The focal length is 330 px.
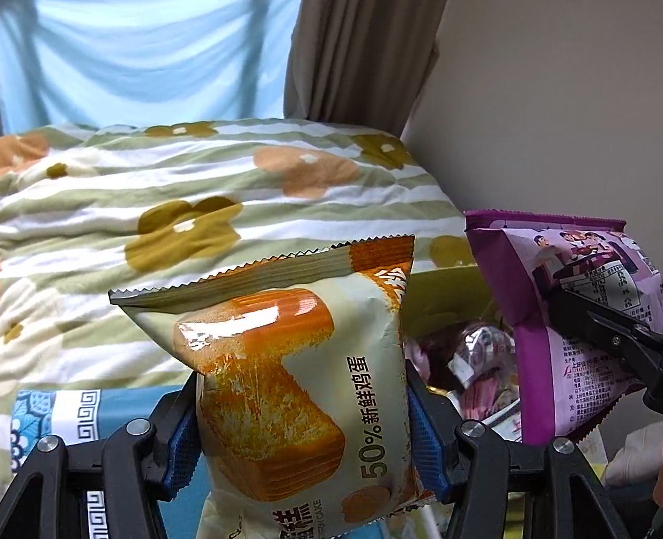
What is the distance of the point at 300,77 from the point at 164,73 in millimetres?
508

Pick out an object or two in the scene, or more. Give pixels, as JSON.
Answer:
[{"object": "wall", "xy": [576, 86]}]

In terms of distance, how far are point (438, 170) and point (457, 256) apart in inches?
20.32

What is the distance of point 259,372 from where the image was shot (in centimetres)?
8.3

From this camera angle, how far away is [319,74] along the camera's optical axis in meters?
1.063

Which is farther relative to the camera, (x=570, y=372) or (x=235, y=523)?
(x=570, y=372)

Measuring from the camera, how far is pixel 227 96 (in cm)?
112.9

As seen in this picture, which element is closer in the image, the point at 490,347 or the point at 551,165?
the point at 490,347

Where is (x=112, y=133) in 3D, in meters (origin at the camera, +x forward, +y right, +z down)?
(0.910, -0.768, -0.498)

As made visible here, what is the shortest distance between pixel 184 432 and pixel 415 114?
148.7 cm

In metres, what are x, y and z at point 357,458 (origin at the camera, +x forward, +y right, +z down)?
(0.083, 0.008, 0.054)

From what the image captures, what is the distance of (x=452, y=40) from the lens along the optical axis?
1004mm

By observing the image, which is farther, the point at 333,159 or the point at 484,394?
the point at 333,159

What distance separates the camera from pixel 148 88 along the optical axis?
0.955 m

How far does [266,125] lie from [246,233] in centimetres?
58.7

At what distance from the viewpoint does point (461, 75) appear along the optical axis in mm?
1020

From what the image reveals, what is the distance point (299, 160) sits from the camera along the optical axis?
0.921m

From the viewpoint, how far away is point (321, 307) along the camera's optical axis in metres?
0.094
